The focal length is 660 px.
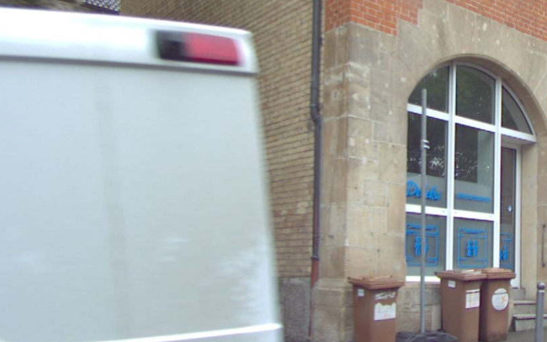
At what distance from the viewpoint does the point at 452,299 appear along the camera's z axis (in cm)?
792

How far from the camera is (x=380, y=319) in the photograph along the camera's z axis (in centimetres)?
701

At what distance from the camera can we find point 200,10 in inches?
69.4

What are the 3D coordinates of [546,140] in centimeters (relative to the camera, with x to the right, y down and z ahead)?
(425, -48, 988)

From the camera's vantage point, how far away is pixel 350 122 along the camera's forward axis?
305 inches

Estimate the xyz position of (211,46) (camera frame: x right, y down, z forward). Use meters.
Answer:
(-0.15, -0.30, 1.77)

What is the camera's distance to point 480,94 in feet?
39.9

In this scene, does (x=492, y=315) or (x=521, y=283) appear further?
(x=521, y=283)

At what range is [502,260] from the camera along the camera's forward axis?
32.3ft

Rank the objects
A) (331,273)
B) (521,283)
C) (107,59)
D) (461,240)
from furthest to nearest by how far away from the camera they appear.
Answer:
(521,283) > (461,240) > (331,273) > (107,59)

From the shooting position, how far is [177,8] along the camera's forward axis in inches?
64.0

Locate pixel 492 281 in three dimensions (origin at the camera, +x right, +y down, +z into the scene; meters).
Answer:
(2.80, 1.35, 8.08)

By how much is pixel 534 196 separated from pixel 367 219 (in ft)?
12.2

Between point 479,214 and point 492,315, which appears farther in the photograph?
point 479,214

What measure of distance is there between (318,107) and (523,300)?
420 centimetres

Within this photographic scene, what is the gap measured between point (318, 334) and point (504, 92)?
192 inches

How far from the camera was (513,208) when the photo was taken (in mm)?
10163

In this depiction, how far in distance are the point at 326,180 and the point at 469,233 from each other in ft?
7.93

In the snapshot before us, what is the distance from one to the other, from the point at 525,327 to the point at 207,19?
8.44 m

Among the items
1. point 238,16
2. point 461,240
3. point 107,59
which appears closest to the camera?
point 107,59

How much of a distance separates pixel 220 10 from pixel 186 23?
12 centimetres

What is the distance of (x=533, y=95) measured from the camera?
9.71 meters

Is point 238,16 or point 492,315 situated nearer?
point 238,16
